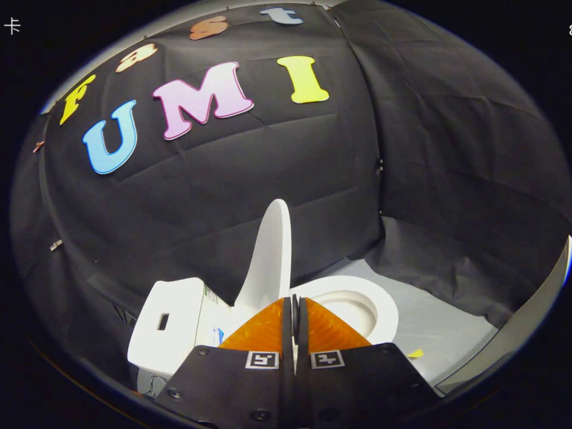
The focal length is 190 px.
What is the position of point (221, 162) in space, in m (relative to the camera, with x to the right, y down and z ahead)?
(-0.256, -0.234, 0.708)

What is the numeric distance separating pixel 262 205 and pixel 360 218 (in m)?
0.548

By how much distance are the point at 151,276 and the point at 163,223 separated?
0.410 metres

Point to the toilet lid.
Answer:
(271, 256)

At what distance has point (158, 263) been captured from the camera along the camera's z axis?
803 millimetres

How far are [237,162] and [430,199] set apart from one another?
848 millimetres

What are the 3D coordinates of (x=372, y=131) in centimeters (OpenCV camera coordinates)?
(41.8, -47.6, 79.5)

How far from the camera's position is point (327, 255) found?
1063mm

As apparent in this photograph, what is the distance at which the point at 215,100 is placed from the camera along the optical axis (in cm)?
59.1

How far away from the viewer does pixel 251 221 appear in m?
0.845

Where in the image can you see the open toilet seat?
[368, 310]

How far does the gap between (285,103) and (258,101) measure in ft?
0.361

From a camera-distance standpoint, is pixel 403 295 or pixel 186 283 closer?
pixel 186 283

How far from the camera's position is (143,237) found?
72.6cm

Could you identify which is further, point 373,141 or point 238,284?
point 238,284

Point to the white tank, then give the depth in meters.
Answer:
[168, 325], 0.321 meters

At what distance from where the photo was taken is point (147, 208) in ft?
2.247

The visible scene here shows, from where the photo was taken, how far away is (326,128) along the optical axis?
0.745m

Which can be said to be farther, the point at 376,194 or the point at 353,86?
the point at 376,194

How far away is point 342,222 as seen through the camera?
0.984 metres
